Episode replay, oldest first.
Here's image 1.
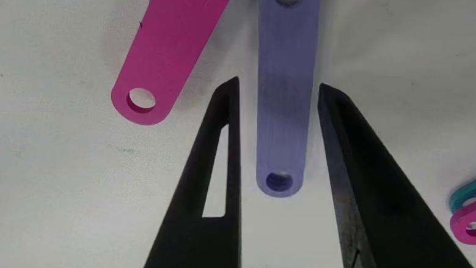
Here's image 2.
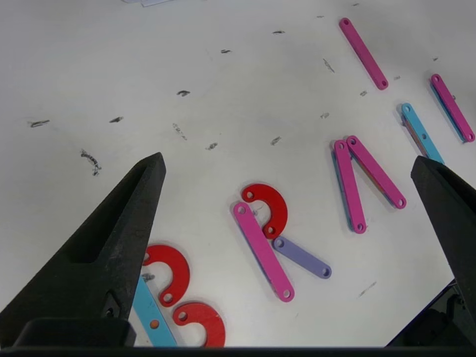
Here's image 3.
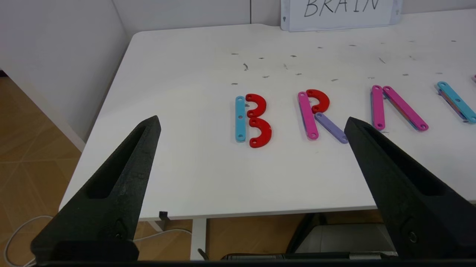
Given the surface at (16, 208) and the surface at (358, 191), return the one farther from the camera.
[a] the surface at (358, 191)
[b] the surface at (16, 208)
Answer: [b]
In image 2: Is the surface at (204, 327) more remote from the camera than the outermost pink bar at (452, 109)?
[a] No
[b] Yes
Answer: [a]
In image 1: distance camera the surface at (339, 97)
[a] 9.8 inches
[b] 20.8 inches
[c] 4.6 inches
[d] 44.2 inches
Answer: [c]
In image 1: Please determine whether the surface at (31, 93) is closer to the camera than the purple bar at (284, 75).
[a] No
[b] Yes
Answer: [a]
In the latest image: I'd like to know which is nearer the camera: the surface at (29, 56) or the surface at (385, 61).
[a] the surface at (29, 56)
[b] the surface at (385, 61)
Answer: [a]
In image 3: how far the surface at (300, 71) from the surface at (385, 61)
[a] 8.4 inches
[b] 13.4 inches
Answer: [a]
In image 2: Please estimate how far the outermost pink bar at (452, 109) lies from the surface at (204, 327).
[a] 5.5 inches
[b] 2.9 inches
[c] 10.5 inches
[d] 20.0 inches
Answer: [d]
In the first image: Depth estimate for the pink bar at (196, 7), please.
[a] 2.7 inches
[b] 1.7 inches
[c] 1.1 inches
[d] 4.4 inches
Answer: [d]
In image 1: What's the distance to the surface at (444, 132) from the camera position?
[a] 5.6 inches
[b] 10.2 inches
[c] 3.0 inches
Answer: [a]
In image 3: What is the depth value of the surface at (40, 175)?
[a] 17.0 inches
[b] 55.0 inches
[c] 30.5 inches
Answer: [b]
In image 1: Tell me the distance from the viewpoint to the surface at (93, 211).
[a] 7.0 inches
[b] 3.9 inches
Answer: [a]
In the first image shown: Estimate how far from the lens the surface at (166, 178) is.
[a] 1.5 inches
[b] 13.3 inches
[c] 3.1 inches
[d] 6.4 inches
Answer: [d]
